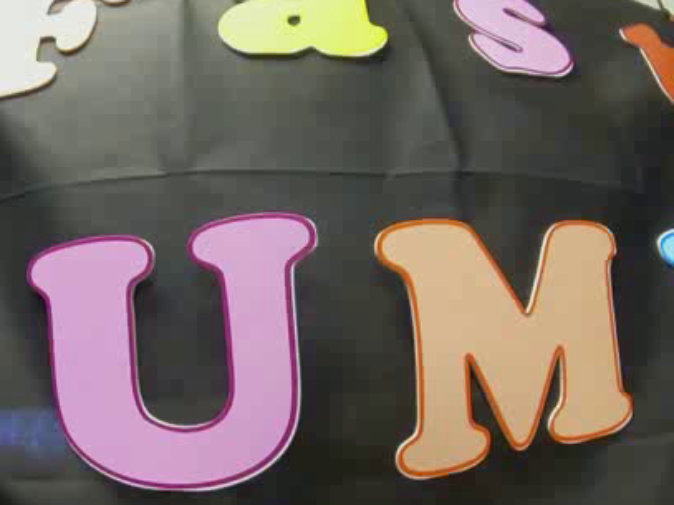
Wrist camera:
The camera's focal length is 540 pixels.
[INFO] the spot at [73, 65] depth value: 70.4 cm.
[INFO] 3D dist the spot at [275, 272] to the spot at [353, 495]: 30.5 cm.
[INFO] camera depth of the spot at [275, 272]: 58.9 cm.
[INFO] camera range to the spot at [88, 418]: 51.0 cm.
